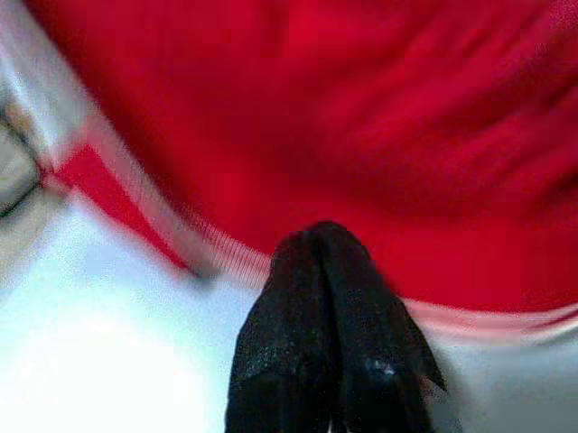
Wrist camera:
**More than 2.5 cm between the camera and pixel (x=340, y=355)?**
yes

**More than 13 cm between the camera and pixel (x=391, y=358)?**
no

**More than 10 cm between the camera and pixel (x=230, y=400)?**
no

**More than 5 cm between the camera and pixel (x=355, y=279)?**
yes

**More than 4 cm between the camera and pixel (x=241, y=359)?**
yes

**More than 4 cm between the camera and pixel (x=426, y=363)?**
yes

